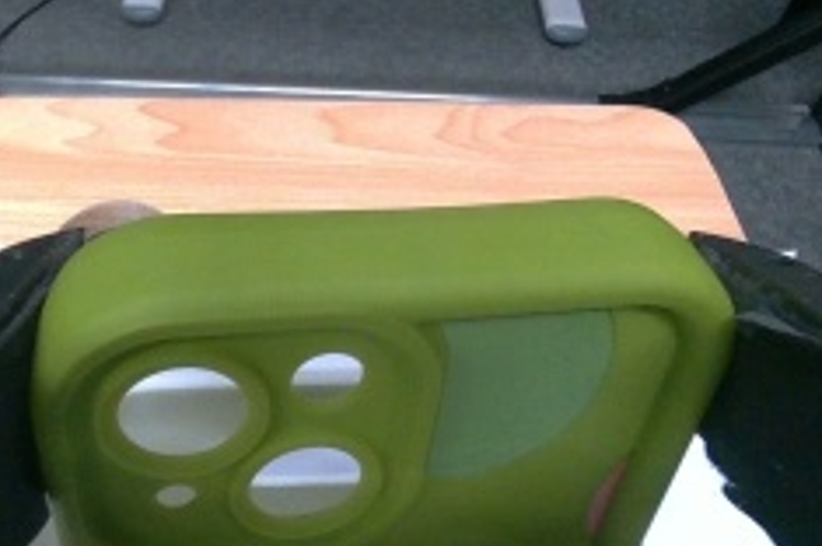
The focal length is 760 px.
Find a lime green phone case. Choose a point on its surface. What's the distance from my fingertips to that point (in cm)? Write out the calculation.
Where the fingertips would meet: at (362, 280), depth ≈ 11.2 cm
Lime green phone case: at (369, 404), depth ≈ 7.8 cm
Ahead = object depth - fingertip depth = 7.8 - 11.2 = -3.4 cm
Right of the fingertips ≈ -0.2 cm
Down from the fingertips ≈ 1.1 cm
Distance = sqrt(ahead^2 + right^2 + down^2) = sqrt((-3.4)^2 + (-0.2)^2 + 1.1^2) = 3.6 cm
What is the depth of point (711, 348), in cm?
7.8
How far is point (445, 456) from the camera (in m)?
0.083
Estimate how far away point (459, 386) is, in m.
0.079
